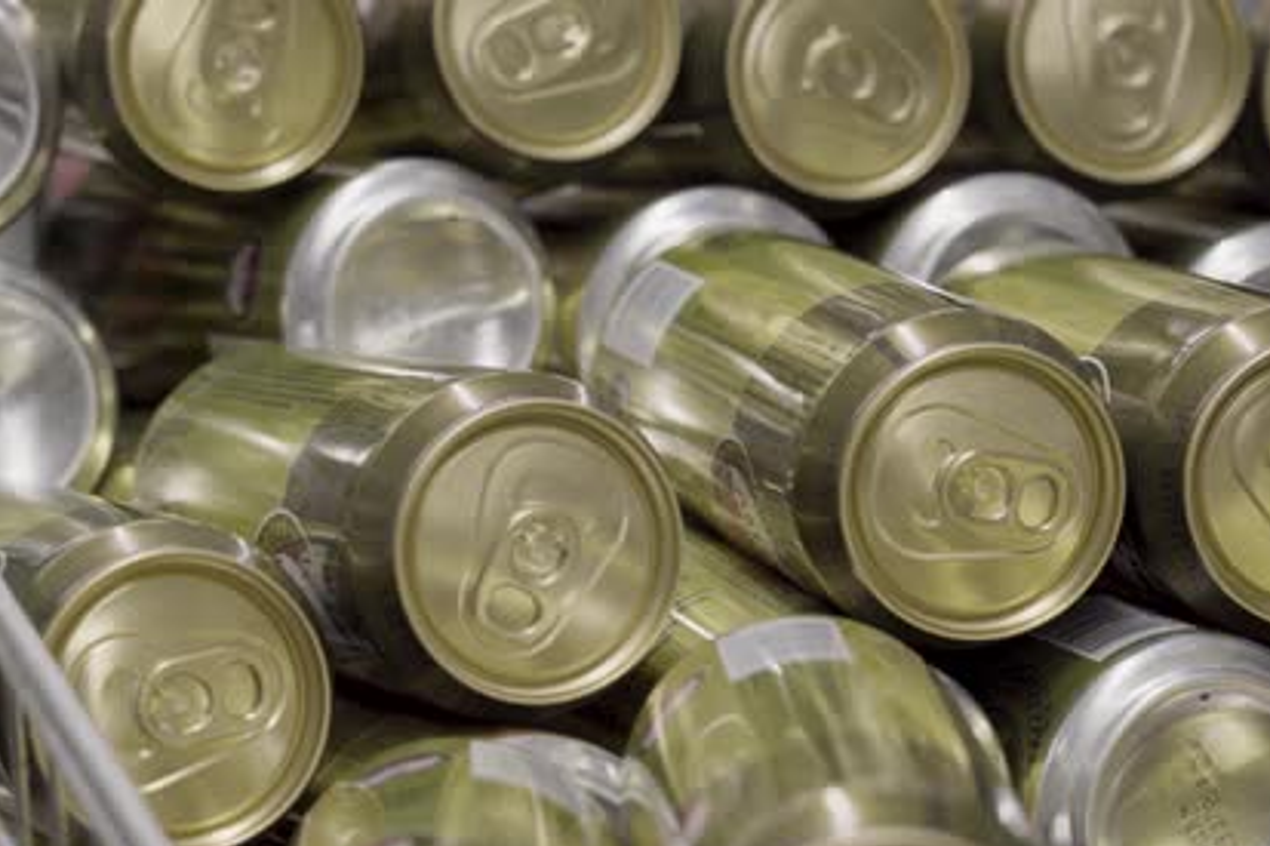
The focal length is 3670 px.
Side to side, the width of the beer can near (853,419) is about 61 millimetres.
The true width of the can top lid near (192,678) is 44 millimetres.
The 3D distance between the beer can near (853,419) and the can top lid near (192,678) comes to 134 millimetres.
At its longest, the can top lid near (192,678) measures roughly 62 millimetres.
